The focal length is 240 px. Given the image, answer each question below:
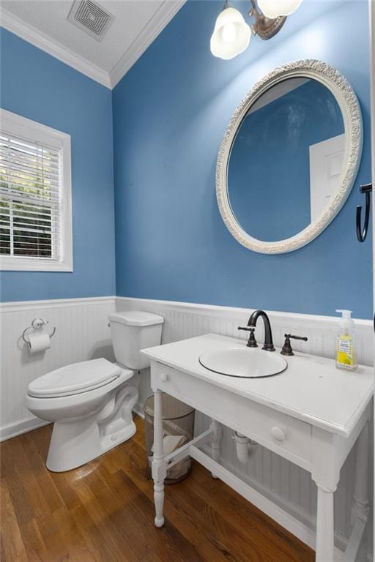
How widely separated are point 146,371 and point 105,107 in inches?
88.0

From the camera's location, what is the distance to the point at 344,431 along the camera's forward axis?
0.50m

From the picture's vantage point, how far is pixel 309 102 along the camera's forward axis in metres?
0.96

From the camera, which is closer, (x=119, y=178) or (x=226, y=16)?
(x=226, y=16)

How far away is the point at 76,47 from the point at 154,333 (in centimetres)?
220

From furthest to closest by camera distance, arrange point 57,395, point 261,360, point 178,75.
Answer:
1. point 178,75
2. point 57,395
3. point 261,360

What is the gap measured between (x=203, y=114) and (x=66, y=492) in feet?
6.87

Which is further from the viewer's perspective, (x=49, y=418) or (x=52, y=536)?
(x=49, y=418)

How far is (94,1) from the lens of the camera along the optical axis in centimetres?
151

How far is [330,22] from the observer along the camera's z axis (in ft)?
2.94

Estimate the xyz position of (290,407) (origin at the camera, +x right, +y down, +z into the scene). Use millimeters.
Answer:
(248, 304, 590)

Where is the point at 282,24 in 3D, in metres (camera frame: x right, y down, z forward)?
(0.39, -1.07, 1.02)

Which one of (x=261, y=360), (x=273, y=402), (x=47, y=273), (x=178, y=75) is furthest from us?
(x=47, y=273)

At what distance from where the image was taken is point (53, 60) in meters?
1.83

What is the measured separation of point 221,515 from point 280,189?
1.45 meters

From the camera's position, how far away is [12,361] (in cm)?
164

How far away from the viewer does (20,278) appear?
1.69 meters

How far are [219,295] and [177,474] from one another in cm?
95

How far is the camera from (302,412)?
1.86 ft

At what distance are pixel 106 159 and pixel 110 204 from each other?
1.27ft

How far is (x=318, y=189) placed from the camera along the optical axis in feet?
3.09

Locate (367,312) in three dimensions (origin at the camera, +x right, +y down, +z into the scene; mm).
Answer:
(618, 109, 841)

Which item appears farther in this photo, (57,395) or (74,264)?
(74,264)
